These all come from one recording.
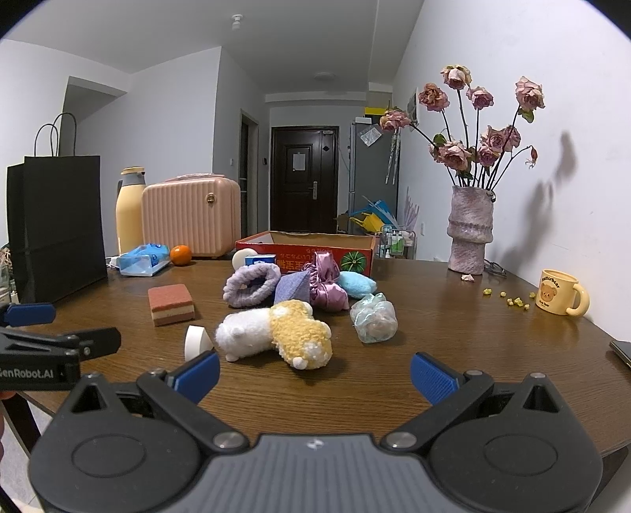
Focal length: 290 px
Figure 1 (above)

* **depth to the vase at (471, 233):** 70.4 cm
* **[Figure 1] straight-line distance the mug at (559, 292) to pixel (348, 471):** 64.0 cm
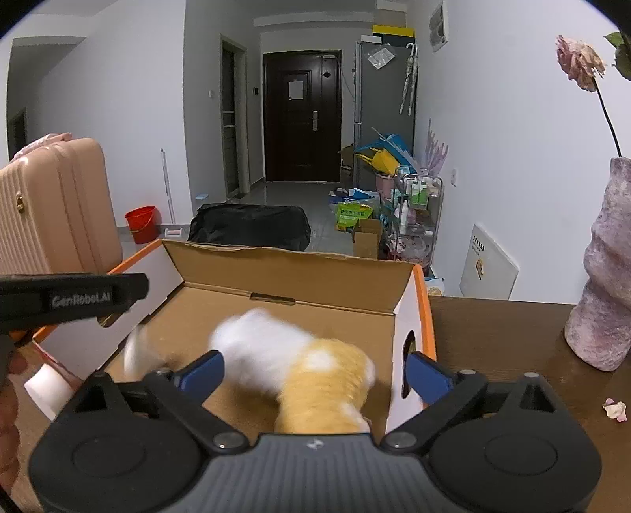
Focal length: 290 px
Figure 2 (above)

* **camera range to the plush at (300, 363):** 20.2 cm
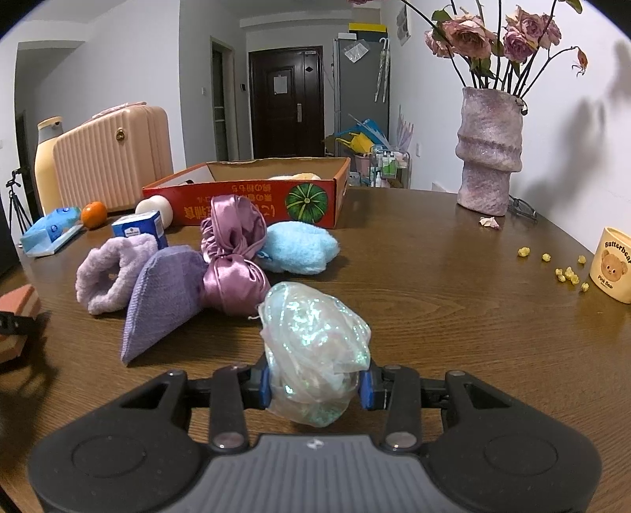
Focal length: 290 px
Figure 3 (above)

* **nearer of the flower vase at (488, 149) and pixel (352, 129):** the flower vase at (488, 149)
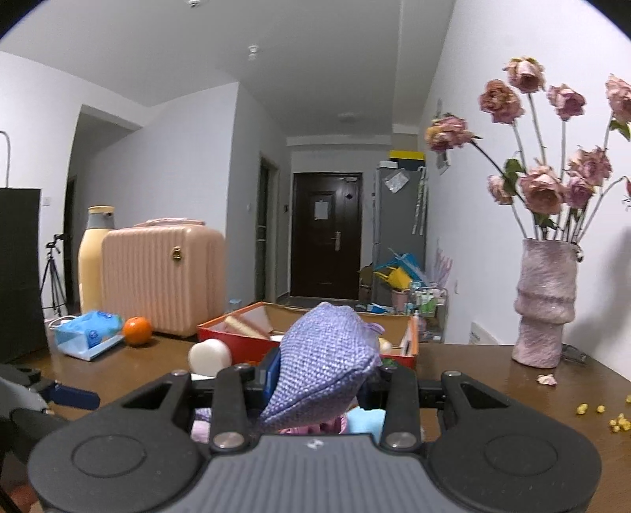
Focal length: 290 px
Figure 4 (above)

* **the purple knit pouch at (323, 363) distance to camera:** 9.5 cm
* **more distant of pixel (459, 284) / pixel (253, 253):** pixel (253, 253)
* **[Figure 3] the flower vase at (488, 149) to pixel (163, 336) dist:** 55.0 cm
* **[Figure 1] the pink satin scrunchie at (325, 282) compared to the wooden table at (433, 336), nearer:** the wooden table
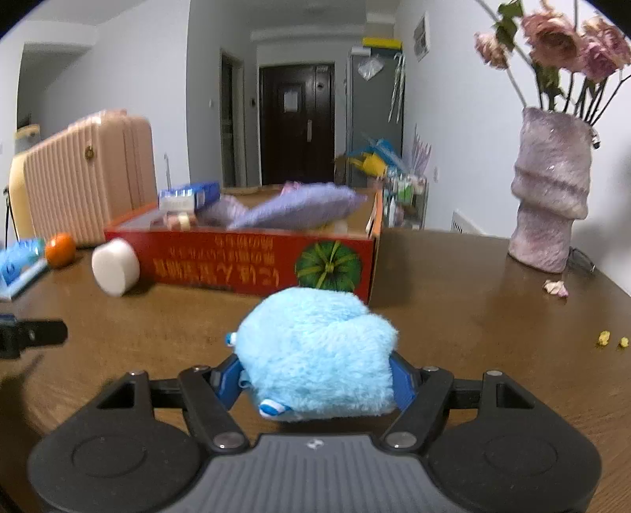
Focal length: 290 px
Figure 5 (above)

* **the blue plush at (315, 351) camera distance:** 11.7 cm
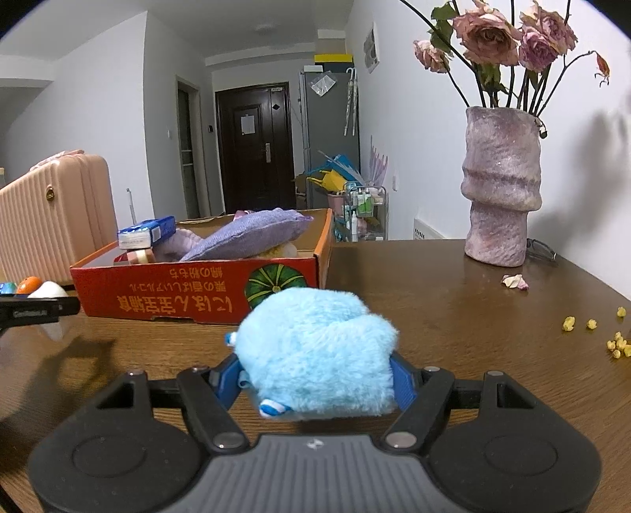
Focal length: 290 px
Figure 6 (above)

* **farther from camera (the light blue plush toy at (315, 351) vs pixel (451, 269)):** pixel (451, 269)
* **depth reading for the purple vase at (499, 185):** 34.0 cm
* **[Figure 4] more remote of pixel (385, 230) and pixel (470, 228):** pixel (385, 230)
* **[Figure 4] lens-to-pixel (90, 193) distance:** 311.1 cm
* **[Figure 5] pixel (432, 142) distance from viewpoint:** 161.3 cm
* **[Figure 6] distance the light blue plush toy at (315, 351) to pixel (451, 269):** 33.9 cm
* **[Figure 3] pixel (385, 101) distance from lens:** 251.1 cm
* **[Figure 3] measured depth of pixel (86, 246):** 41.3 cm
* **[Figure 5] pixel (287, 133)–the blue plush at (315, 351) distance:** 479.9 cm
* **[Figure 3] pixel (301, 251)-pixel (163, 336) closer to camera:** pixel (163, 336)
